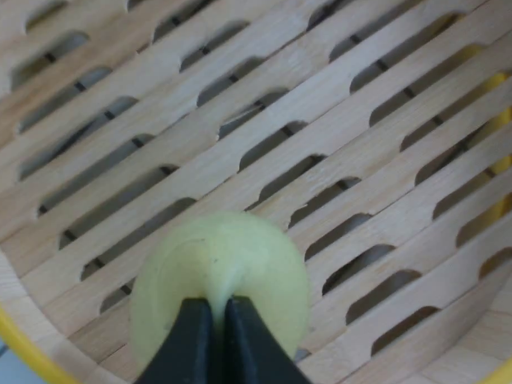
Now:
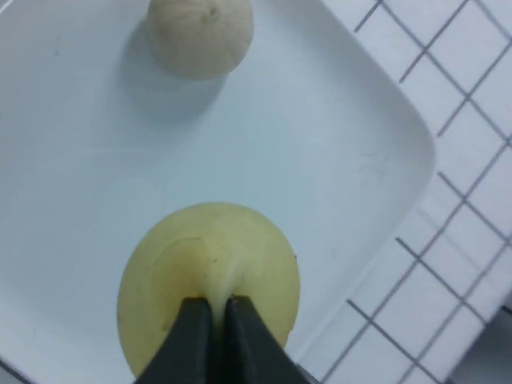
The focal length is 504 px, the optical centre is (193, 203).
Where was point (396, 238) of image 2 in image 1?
out of view
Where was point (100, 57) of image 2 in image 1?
out of view
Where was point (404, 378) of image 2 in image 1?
out of view
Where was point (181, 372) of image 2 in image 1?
on the gripper
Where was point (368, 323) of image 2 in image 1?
out of view
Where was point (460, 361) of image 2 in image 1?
out of view
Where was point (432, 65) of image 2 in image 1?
out of view
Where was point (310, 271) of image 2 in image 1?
out of view
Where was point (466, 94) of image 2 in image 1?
out of view
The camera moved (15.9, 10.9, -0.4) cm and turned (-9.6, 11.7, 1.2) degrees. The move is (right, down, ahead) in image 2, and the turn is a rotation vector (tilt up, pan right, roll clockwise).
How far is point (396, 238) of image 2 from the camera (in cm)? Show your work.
In image 1: out of view, so can't triangulate
Estimated depth ~ 29.4 cm
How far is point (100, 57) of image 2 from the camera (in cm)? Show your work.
In image 1: out of view, so can't triangulate
Estimated depth ~ 25.1 cm
